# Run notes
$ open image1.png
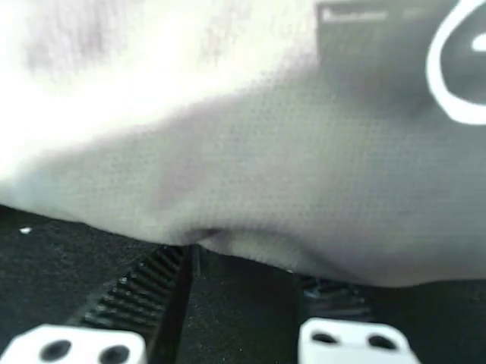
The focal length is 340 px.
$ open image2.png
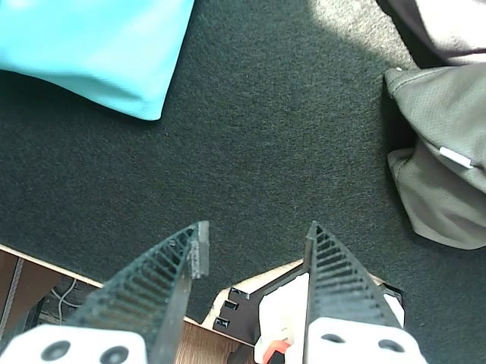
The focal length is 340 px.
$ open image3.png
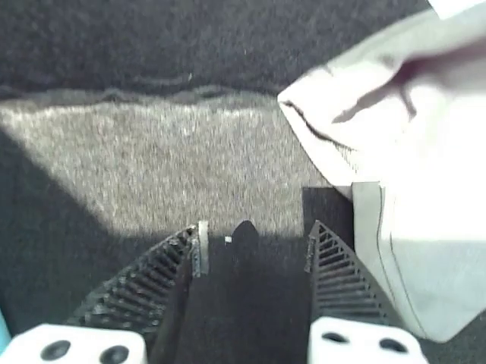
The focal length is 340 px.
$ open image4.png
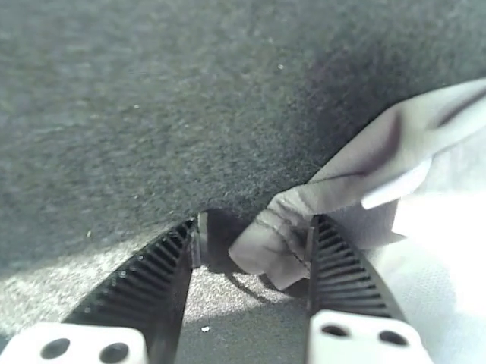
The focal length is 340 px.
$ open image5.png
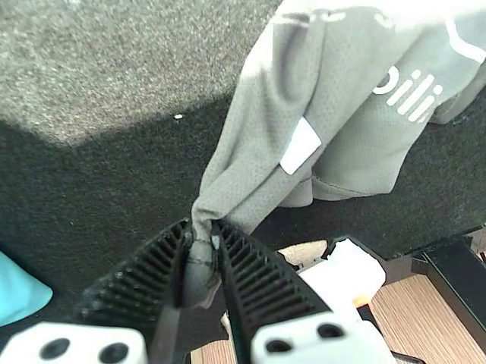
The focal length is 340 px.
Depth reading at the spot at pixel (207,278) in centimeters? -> 12.3 cm.
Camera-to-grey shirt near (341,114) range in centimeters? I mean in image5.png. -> 13.6 cm.
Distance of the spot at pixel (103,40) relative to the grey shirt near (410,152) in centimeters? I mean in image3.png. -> 14.2 cm.
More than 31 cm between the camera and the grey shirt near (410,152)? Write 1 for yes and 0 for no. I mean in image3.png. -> 0
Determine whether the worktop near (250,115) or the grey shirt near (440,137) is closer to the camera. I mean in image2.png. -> The grey shirt.
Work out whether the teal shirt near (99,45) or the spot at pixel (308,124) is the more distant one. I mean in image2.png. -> The spot at pixel (308,124).
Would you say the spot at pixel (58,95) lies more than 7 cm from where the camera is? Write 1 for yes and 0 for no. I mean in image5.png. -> 1
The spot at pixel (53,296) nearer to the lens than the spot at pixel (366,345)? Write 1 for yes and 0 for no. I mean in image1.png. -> 0
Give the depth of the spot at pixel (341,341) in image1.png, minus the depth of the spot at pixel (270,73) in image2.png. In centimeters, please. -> -12.2 cm.
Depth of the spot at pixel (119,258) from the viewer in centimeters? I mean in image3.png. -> 17.8 cm.
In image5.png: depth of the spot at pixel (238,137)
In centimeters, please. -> 14.5 cm.
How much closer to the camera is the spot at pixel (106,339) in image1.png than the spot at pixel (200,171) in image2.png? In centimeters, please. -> 14.6 cm.
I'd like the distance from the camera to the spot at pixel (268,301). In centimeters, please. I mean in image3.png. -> 18.7 cm.
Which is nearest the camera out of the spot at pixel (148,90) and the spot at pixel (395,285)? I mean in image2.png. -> The spot at pixel (148,90).
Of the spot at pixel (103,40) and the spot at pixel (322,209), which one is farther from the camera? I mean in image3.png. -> The spot at pixel (322,209).
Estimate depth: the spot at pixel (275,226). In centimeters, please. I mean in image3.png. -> 17.1 cm.
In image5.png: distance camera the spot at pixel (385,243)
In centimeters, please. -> 25.8 cm.
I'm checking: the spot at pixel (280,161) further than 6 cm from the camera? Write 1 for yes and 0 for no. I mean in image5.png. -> 1
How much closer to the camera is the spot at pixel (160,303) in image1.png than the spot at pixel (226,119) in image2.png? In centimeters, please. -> 11.6 cm.
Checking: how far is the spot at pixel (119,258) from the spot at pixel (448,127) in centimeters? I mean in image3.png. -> 17.0 cm.
